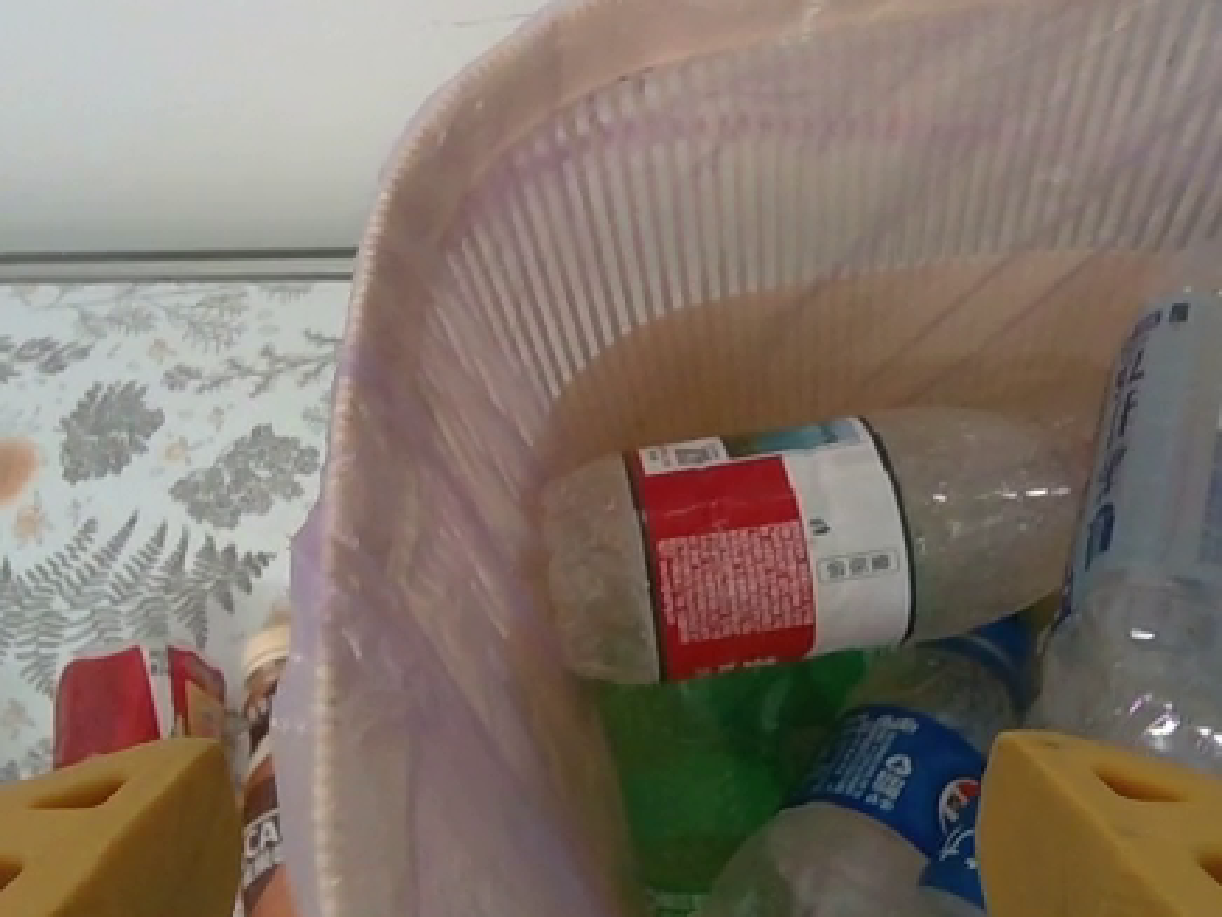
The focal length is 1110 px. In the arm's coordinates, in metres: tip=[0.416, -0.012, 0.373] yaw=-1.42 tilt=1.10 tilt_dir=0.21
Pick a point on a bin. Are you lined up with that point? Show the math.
Bin: at (909, 29)
Going straight down, the gripper lands: below the picture
Error right in the picture ≈ 0.062 m
Error up in the picture ≈ 0.190 m
Picture right, in the arm's axes = (cos(yaw), sin(yaw)) = (cos(-1.42), sin(-1.42)) = (0.150, -0.989)
Picture up, in the arm's axes = (-sin(yaw), cos(yaw)) = (0.989, 0.150)
Move = error right × picture right + error up × picture up = 0.062 × (0.150, -0.989) + 0.190 × (0.989, 0.150) = (0.197, -0.033) m
Goal = tip + move = (0.416, -0.012) + (0.197, -0.033) = (0.613, -0.045) m
Length of the move = √(0.197² + (-0.033)²) = 0.200 m
Lined up (within 0.02 m)? 0.200 ≥ 0.02, so no
